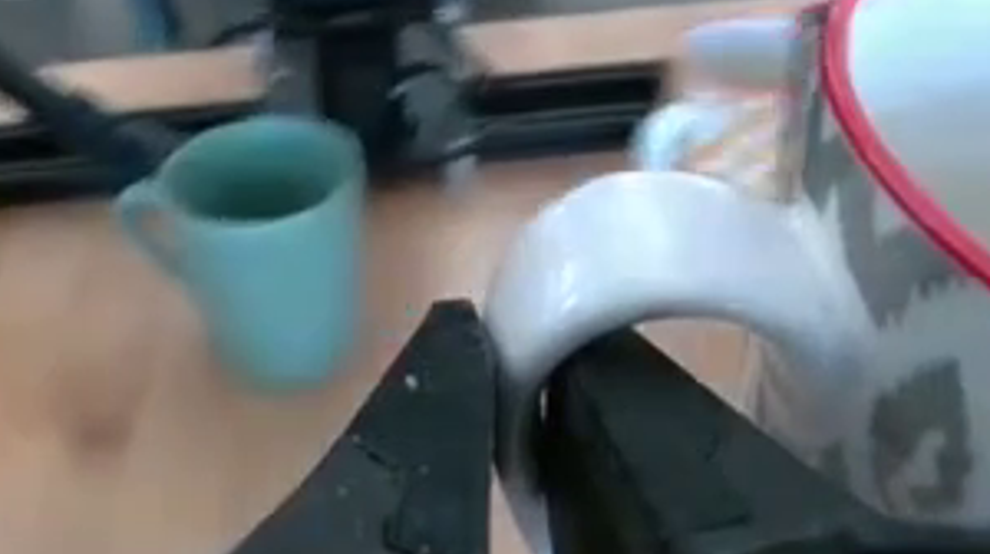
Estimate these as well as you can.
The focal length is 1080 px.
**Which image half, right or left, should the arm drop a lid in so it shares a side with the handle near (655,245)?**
Right.

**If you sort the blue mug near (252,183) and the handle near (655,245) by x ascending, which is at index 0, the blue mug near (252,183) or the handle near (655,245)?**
The blue mug.

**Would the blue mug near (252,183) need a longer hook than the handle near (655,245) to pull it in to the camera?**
Yes.

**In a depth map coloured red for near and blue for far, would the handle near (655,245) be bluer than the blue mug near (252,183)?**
No.

